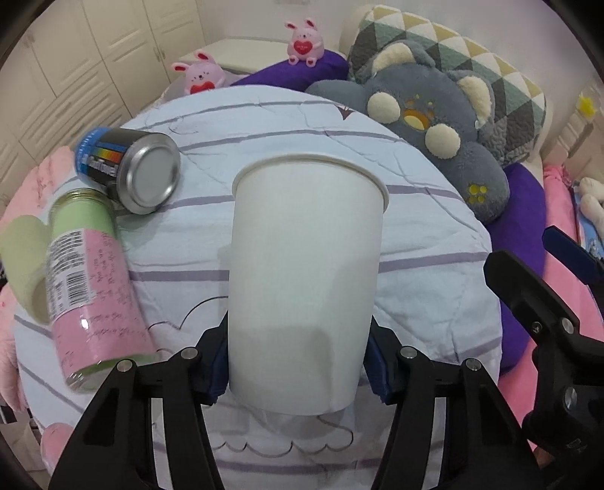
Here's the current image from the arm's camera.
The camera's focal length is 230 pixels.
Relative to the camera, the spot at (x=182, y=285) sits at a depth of 14.0 centimeters.
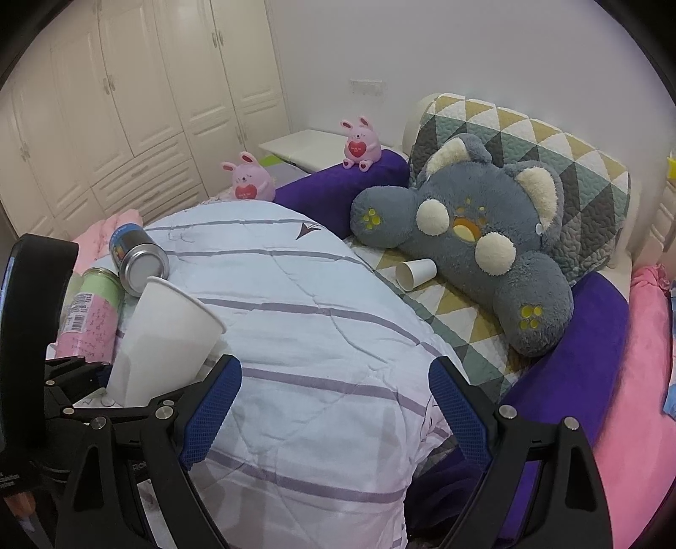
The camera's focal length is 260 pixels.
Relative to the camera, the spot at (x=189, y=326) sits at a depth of 15.3 centimeters.
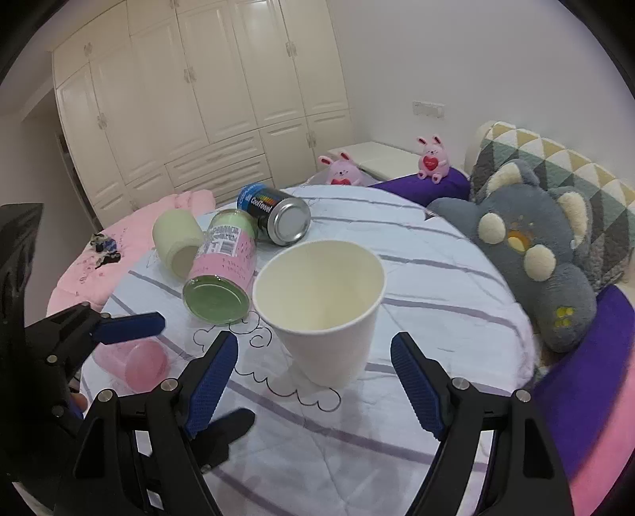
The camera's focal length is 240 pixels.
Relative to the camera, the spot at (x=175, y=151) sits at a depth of 149.9 centimeters.
